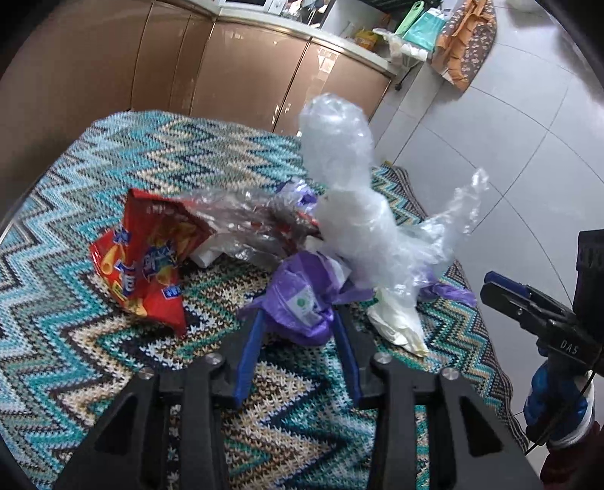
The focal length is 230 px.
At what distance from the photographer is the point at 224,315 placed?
0.141 m

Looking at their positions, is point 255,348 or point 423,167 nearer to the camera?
point 255,348

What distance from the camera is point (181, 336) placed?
0.120 meters

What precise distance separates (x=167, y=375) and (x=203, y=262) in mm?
94

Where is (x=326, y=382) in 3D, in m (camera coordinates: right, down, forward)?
(0.018, 0.085, 0.135)

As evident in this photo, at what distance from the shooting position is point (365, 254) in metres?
0.122

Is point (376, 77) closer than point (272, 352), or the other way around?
point (272, 352)

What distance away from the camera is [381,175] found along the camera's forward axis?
1.328 ft

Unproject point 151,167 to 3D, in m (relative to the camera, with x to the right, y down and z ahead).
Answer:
(-0.160, -0.094, 0.202)

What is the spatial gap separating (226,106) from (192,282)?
1104 mm

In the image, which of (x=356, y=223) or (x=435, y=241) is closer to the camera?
(x=356, y=223)

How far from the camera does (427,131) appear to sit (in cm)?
82.2

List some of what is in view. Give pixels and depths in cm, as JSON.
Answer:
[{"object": "zigzag knitted cloth", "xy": [113, 181], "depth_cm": 17.0}, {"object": "purple bag", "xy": [298, 290], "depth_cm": 11.2}]

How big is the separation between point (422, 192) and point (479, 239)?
0.352 meters

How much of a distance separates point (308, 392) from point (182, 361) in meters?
0.079

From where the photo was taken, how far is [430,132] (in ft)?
2.640

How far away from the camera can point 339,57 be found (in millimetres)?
767

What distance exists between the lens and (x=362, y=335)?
0.091 meters
